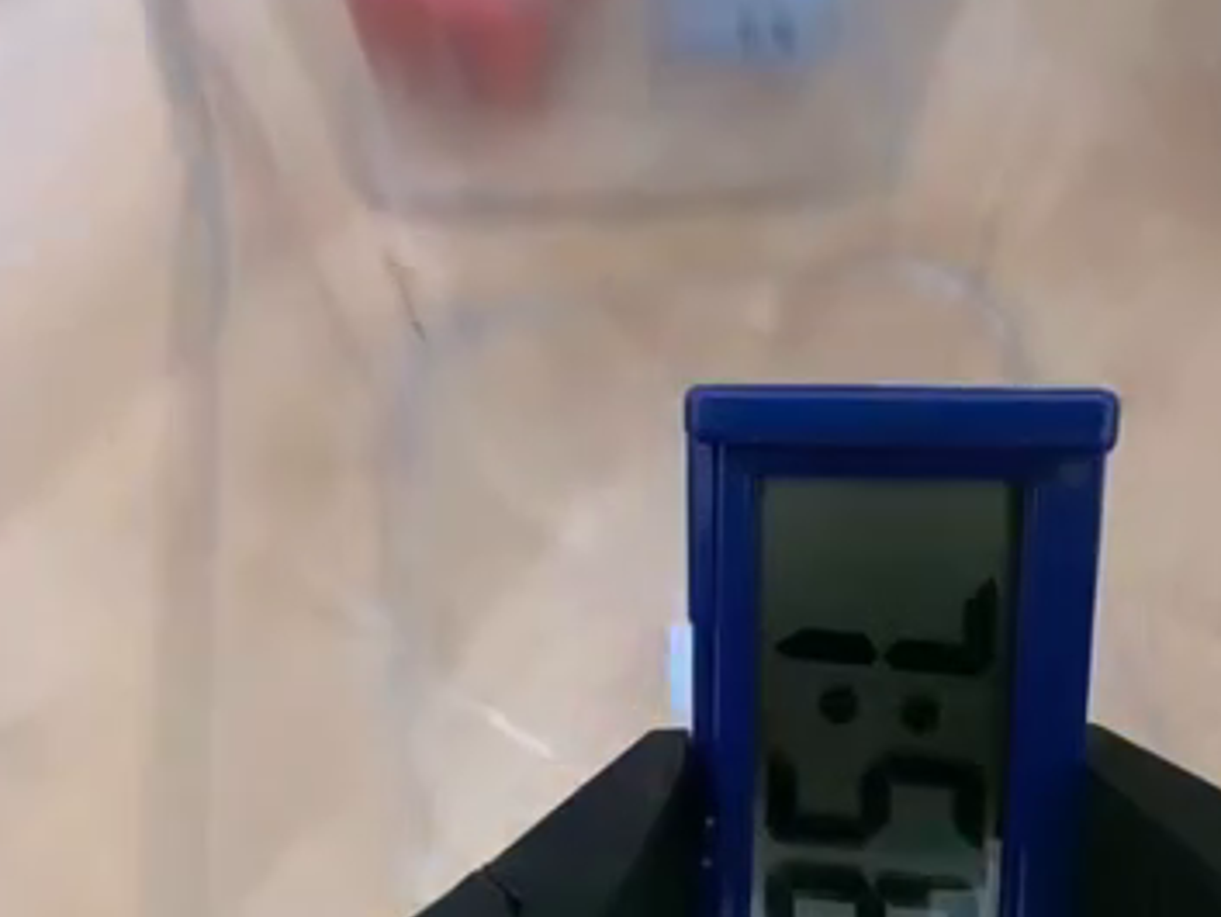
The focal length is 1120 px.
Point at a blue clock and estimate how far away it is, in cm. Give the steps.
Location: (897, 731)
Edges: (692, 737), (1079, 743)
Apparent size = sqrt((1079 - 692)**2 + (743 - 737)**2) = 387 px
Real size ~ 3.3 cm
Depth = focal length * real size / apparent size = 1120 * 3.3 / 387 = 9.6 cm
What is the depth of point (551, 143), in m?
0.291
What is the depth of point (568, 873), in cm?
7.5
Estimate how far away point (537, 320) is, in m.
0.265
